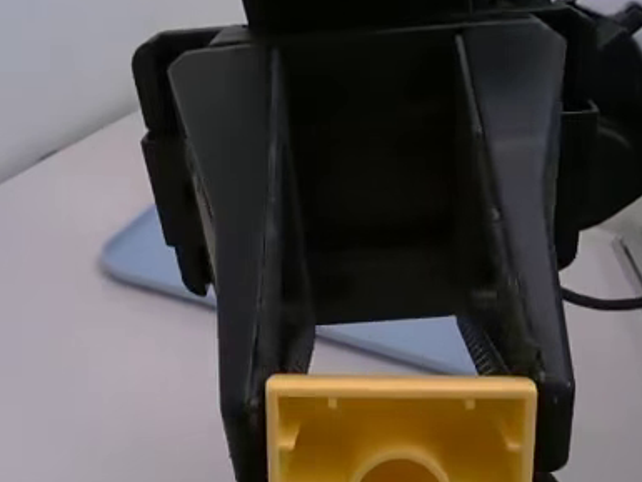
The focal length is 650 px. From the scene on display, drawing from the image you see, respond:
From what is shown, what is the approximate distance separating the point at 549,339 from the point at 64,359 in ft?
1.418

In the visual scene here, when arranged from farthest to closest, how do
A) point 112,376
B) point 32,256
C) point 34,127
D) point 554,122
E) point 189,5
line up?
point 189,5 → point 34,127 → point 32,256 → point 112,376 → point 554,122

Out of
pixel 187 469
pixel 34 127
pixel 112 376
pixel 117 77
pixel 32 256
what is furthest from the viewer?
pixel 117 77

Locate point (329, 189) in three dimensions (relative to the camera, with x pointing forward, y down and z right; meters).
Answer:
(0.144, -0.011, 0.002)

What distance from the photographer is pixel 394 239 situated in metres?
0.150

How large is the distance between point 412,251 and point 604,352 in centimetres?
53.3

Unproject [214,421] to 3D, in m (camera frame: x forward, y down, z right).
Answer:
(0.430, 0.118, -0.069)

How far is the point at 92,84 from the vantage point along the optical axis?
802 millimetres

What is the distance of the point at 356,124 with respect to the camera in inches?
5.41

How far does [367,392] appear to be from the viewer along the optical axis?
0.245ft

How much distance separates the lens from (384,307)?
15.5 centimetres

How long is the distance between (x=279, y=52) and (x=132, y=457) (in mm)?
325

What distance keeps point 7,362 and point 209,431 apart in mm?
142

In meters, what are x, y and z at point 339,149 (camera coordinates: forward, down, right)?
(0.140, -0.019, 0.004)

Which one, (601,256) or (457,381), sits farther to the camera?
(601,256)

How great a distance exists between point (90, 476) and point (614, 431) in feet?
1.276

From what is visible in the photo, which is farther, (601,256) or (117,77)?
(117,77)

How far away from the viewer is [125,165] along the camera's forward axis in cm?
76.1

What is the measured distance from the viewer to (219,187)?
0.103 meters

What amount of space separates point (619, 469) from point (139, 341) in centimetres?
37.0

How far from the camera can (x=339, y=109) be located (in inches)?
5.36

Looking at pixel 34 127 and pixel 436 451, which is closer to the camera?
pixel 436 451

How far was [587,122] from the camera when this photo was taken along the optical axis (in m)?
0.150
